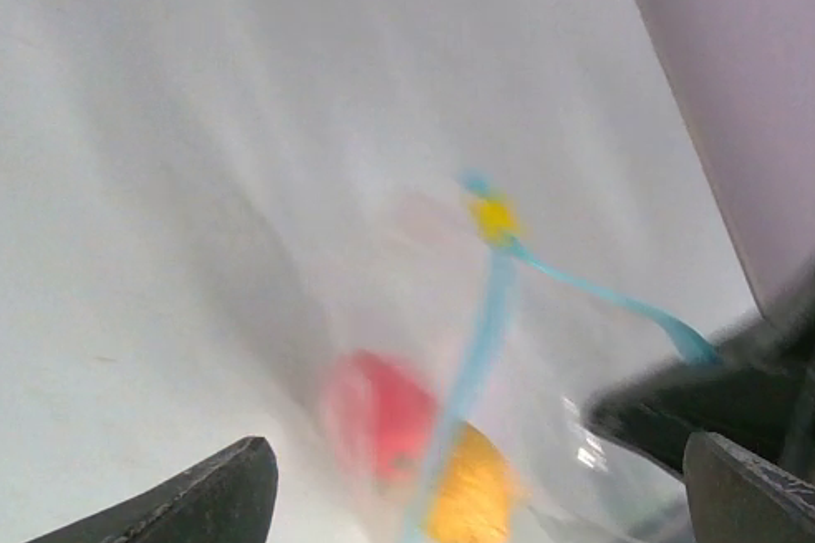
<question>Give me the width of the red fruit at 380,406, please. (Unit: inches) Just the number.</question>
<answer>2.8</answer>
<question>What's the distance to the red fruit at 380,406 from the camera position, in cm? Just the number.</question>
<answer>46.3</answer>
